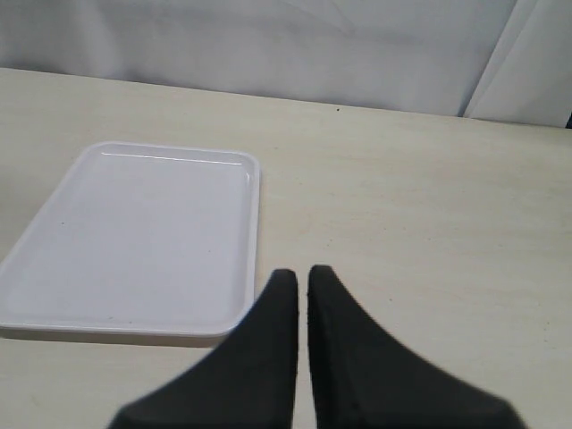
Is the surface at (264, 33) set back farther from the camera than the surface at (453, 382)? Yep.
Tell me the distance from the viewpoint to the surface at (163, 288). [cm] 36.6
How far is the surface at (402, 407) from where the picture was taken (cm)? 5.4
Depth comparison between the surface at (184, 342) and the surface at (522, 316): which is farther? surface at (522, 316)
